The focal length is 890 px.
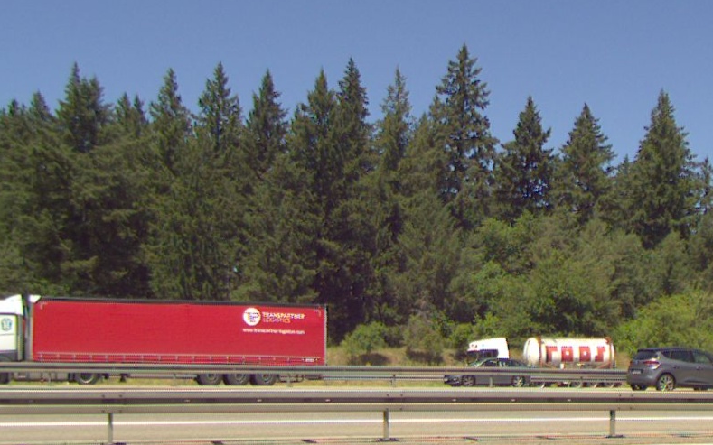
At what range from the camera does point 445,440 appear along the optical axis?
40.5 ft

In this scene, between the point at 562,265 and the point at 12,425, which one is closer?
the point at 12,425

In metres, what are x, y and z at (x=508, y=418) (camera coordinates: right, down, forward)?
(2.97, 3.67, 16.91)

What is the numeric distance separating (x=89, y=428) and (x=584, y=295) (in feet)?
223

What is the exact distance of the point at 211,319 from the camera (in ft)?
142

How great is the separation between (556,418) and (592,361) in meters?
13.1

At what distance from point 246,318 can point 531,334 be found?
39.9m

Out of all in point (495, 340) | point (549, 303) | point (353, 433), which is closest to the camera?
point (353, 433)

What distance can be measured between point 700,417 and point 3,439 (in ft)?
43.3

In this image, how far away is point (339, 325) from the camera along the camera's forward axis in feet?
147

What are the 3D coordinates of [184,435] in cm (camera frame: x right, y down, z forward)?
(-254, 304, 1319)

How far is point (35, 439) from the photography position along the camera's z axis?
40.2ft

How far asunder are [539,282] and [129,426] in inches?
2607

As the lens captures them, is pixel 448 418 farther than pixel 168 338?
No

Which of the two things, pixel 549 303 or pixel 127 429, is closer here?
pixel 127 429

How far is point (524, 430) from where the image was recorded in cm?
1430

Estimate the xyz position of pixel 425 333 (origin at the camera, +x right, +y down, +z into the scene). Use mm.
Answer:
(5735, 8784, 72862)

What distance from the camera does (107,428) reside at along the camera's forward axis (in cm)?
1427

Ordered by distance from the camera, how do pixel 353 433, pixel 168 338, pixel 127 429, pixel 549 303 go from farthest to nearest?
pixel 549 303, pixel 168 338, pixel 127 429, pixel 353 433

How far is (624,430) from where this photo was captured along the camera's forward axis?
47.3 ft

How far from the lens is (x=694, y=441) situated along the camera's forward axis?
1226 cm

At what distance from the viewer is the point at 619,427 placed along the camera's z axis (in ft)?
49.7

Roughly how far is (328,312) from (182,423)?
29.7 m
